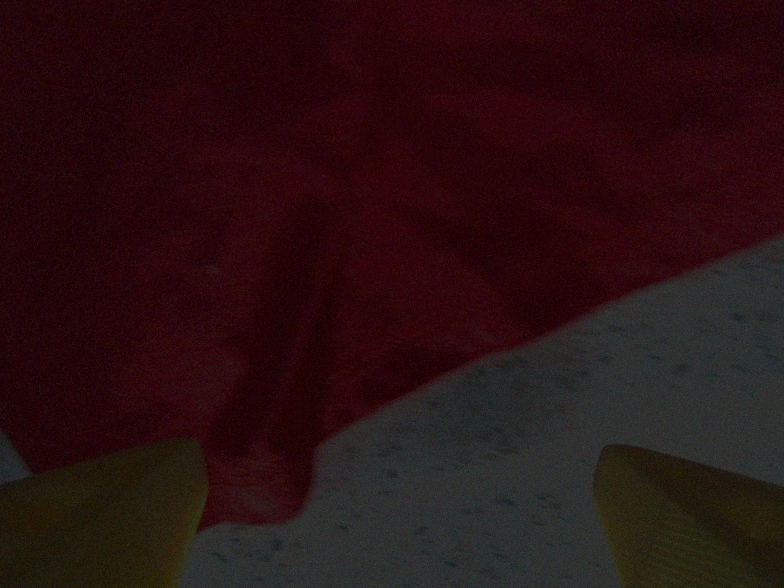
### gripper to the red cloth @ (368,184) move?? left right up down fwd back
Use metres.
0.009 m to the left; 0.039 m up; 0.068 m forward

